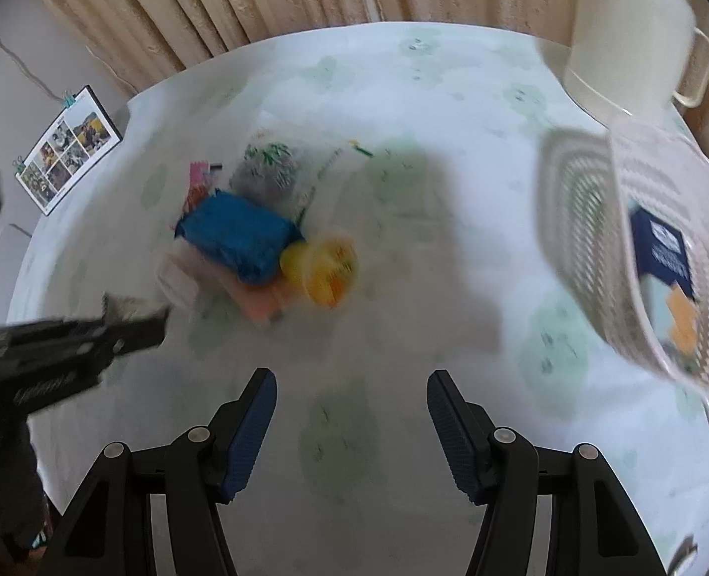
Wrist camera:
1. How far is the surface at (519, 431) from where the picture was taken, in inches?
5.3 inches
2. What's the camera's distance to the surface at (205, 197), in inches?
8.2 inches
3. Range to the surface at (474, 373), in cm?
15.3 centimeters
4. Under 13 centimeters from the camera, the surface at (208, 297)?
no
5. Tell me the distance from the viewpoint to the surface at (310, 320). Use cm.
18.5 centimeters
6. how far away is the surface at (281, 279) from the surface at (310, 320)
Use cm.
3.3 centimeters
